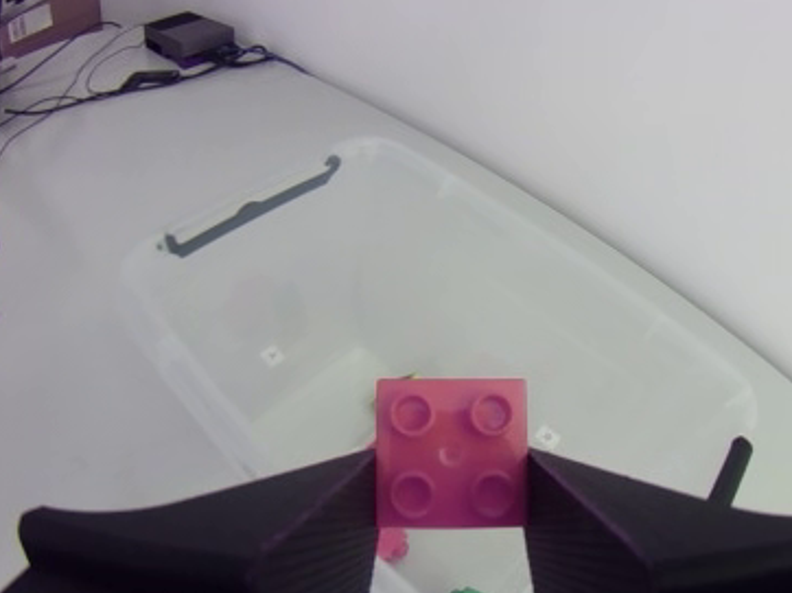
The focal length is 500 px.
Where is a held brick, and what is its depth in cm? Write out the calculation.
Pixel: (451, 432)
Opposite edges: (377, 452), (526, 452)
Span in the image = 526 - 377 = 149 px
Real span ≈ 2.9 cm
Depth = focal length × real span / span in the image = 500 × 2.9 / 149 = 9.7 cm
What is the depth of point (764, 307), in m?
0.480
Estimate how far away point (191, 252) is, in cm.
23.9
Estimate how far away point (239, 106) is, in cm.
65.3
